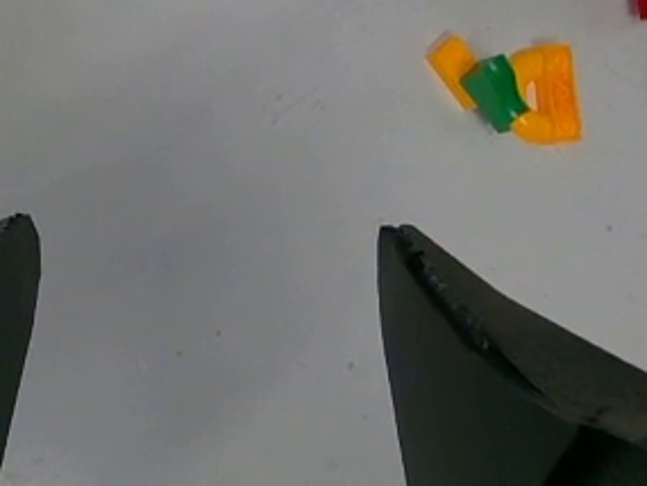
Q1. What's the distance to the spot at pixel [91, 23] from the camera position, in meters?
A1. Around 0.340 m.

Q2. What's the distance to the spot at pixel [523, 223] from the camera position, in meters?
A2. Around 0.434 m.

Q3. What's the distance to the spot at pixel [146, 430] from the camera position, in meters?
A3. Around 0.349 m.

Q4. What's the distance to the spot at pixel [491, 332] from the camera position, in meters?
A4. Around 0.099 m.

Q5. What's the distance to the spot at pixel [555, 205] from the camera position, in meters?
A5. Around 0.443 m.

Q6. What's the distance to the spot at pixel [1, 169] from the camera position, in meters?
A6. Around 0.324 m.

